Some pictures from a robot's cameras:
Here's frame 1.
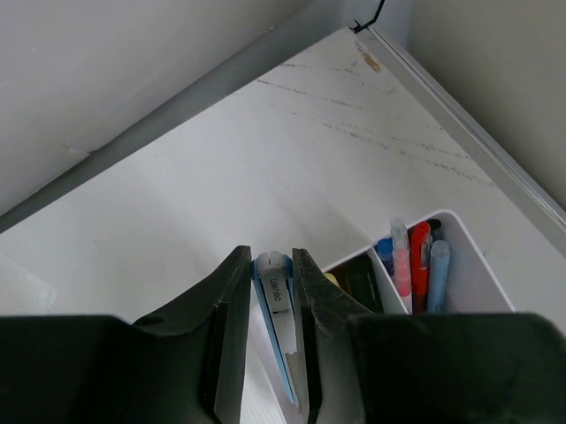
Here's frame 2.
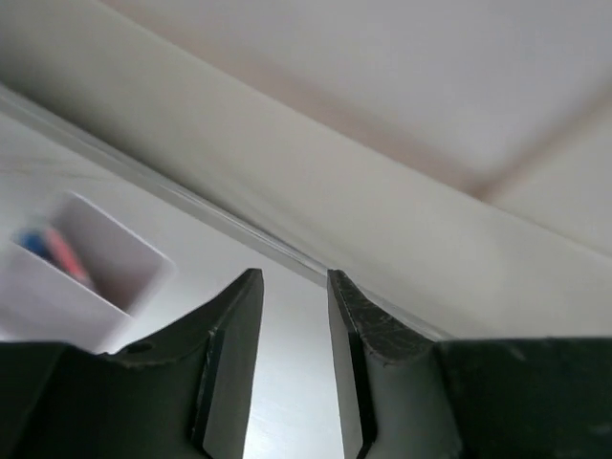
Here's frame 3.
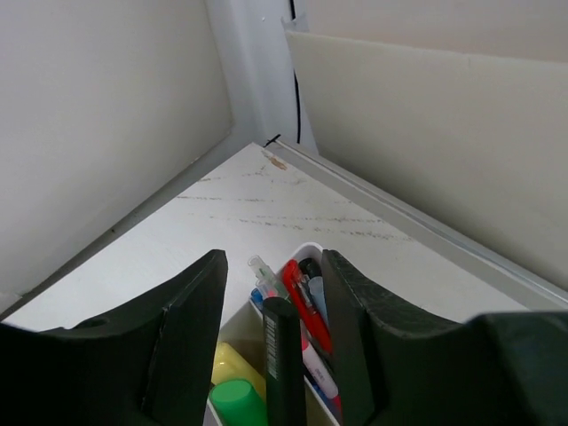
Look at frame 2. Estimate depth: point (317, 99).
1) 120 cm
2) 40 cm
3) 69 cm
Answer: 2) 40 cm
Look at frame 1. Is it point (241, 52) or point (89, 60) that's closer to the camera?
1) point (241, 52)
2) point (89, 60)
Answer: 2) point (89, 60)
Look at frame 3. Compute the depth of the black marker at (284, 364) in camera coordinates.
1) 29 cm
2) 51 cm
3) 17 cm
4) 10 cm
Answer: 3) 17 cm
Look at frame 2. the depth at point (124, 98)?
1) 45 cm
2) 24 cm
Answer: 1) 45 cm
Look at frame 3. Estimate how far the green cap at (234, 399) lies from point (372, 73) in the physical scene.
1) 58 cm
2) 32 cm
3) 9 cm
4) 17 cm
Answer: 2) 32 cm
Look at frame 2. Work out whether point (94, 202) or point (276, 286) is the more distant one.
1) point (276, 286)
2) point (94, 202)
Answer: 1) point (276, 286)
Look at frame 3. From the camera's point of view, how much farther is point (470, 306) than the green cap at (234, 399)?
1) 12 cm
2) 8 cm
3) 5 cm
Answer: 1) 12 cm
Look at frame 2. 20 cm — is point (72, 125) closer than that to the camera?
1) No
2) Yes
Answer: 1) No
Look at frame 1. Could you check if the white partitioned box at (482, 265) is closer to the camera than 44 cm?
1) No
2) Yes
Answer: 2) Yes
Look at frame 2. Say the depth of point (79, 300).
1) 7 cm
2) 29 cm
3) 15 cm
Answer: 2) 29 cm
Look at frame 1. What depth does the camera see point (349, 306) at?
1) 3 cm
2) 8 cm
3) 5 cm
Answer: 2) 8 cm
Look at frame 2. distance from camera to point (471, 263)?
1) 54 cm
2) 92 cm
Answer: 1) 54 cm
